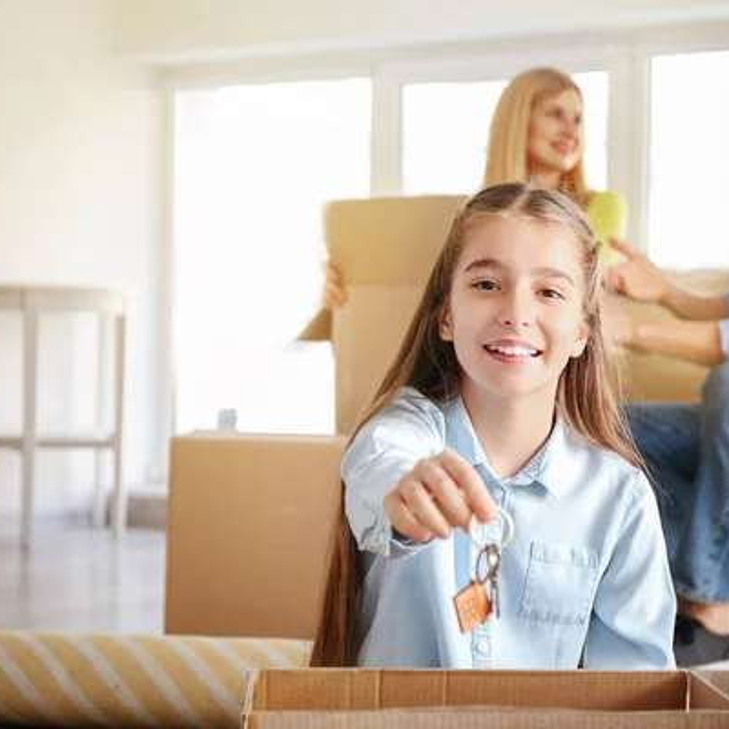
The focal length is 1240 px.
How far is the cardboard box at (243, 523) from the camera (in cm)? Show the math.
Edge pixels: (254, 434), (254, 636)
Physical size ≈ 30.7 cm
Size in the image = 636 − 434 = 202 px
Distance = focal length × physical size ÷ size in the image = 1240 × 30.7 ÷ 202 = 188.5 cm
